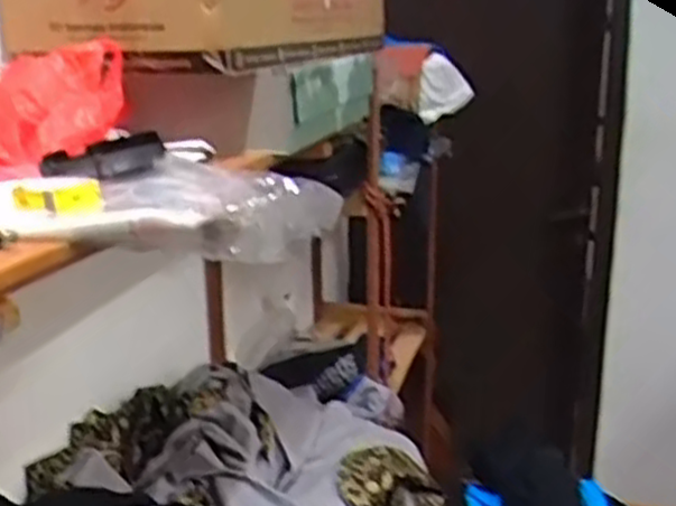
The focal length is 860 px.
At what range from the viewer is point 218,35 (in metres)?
0.887

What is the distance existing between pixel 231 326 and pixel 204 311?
0.486 ft

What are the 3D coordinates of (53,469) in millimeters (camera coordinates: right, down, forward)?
(-364, 277, 1078)

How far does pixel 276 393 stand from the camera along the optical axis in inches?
54.69

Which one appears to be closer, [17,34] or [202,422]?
[17,34]

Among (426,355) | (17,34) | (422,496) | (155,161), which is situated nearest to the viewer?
(155,161)

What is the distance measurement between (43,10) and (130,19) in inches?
4.15

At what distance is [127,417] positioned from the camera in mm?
1199

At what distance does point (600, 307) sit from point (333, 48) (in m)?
1.555

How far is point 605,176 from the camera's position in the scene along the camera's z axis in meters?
2.580

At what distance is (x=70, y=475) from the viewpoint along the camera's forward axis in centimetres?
107.2

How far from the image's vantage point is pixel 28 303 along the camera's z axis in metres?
1.109

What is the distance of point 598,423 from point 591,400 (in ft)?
0.330

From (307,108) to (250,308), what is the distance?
0.817 m

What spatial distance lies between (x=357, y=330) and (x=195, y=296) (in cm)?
52.1

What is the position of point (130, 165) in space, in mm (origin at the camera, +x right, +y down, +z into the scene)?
(-181, -77, 741)

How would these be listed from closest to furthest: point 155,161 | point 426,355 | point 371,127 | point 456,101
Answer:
1. point 155,161
2. point 371,127
3. point 456,101
4. point 426,355

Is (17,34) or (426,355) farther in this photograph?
(426,355)

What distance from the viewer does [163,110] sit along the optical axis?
0.941 m

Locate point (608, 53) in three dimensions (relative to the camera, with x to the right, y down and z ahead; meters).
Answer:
(0.741, -0.550, 2.392)

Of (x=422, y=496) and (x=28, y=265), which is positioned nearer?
(x=28, y=265)

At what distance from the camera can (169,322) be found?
1418 millimetres

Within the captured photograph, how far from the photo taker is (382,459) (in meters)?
1.211
